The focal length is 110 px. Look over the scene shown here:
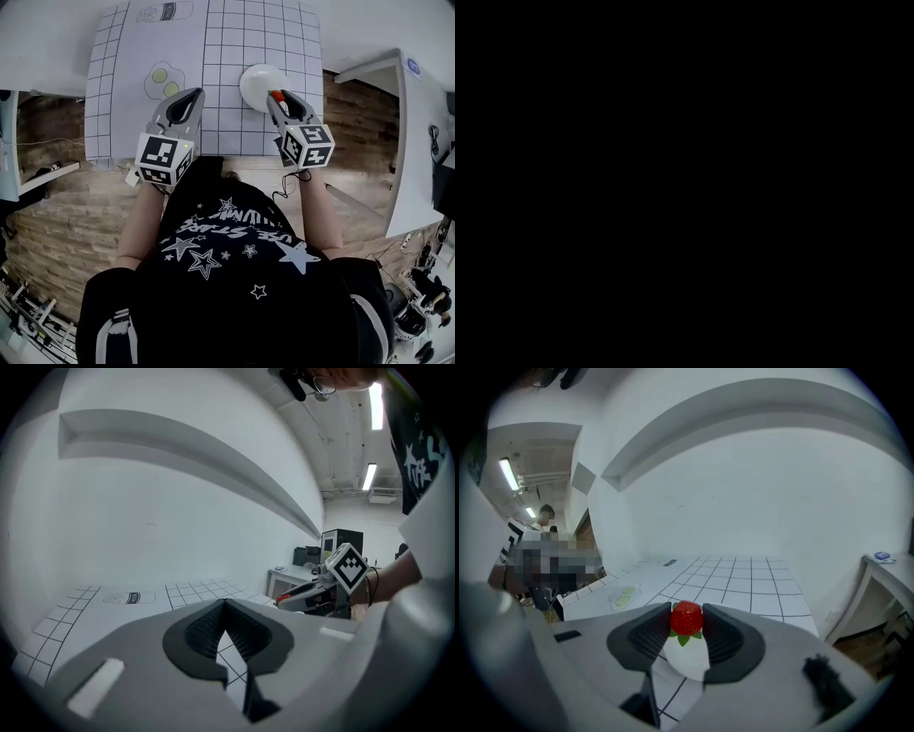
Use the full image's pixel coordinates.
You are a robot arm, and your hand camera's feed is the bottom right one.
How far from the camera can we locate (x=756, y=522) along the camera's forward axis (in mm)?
399

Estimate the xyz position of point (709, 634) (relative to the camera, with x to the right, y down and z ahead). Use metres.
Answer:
(0.021, 0.080, 0.085)

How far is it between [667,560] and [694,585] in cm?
31.5

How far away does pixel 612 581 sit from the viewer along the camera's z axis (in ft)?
1.413

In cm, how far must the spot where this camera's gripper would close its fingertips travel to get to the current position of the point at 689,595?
19.2

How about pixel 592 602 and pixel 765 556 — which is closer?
pixel 592 602

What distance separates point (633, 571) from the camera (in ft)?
1.695

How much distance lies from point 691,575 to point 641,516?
57.4 cm

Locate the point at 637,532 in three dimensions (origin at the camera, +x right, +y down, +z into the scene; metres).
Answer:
(-0.395, -0.134, 0.782)

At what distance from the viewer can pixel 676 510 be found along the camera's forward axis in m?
0.563

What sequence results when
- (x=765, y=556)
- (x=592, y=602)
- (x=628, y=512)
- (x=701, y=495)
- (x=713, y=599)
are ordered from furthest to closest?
(x=628, y=512)
(x=701, y=495)
(x=765, y=556)
(x=592, y=602)
(x=713, y=599)

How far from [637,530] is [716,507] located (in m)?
0.604

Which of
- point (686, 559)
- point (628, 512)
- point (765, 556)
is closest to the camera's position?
point (765, 556)

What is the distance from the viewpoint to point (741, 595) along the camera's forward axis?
0.785 feet

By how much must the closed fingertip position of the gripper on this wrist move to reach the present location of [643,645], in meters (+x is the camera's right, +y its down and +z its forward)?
(-0.025, 0.017, -0.047)

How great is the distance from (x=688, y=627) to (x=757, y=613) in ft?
0.561

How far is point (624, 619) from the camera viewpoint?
0.061 metres

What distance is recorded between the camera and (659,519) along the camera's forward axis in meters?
0.638

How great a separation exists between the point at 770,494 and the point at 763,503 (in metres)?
0.044

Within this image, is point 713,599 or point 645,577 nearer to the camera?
point 713,599

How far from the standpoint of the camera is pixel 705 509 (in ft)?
1.606

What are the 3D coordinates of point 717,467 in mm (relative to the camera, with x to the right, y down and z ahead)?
(131, -363, 398)

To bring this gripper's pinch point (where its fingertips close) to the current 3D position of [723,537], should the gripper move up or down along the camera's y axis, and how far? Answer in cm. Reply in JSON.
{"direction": "up", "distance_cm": 11.4}

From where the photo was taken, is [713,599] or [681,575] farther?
[681,575]

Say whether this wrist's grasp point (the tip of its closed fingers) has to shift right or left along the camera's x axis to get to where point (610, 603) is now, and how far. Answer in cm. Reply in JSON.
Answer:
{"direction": "left", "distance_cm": 24.4}

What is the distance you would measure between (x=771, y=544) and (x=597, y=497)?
114.0 centimetres

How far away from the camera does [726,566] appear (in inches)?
16.11
